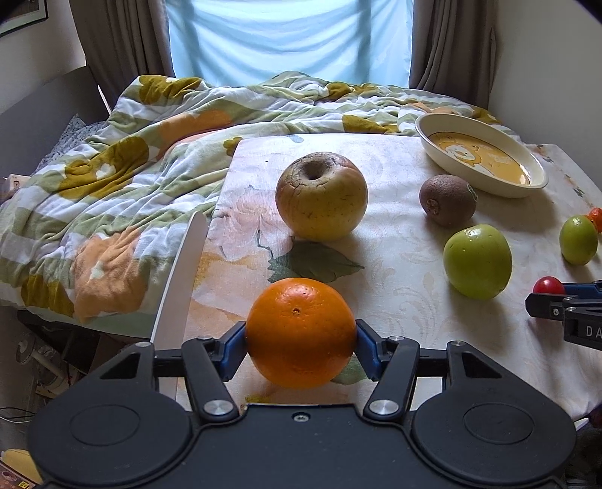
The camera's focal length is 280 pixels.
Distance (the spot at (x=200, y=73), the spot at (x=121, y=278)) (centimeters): 132
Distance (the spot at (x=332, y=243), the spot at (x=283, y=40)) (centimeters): 145
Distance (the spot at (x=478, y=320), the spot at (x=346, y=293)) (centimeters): 10
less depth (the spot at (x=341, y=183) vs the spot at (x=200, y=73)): spot at (x=341, y=183)
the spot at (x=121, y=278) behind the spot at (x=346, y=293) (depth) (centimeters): 28
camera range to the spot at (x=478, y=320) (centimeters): 17
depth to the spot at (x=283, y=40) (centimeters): 112
